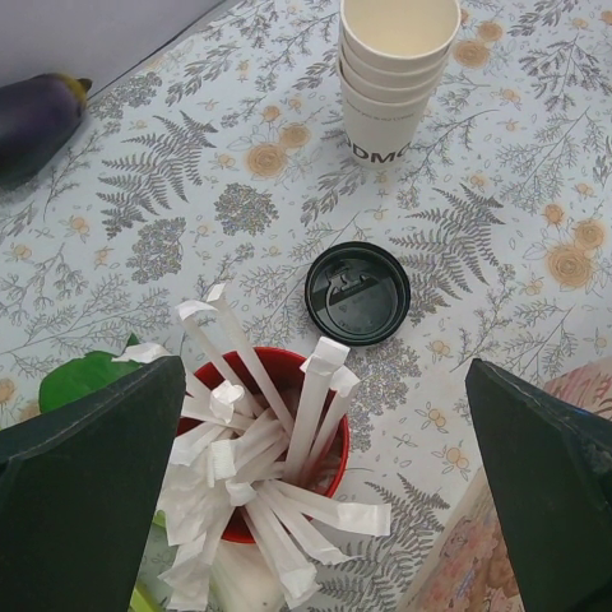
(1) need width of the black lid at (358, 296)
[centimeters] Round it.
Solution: around 9 cm
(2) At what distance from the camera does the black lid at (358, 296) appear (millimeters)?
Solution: around 444 mm
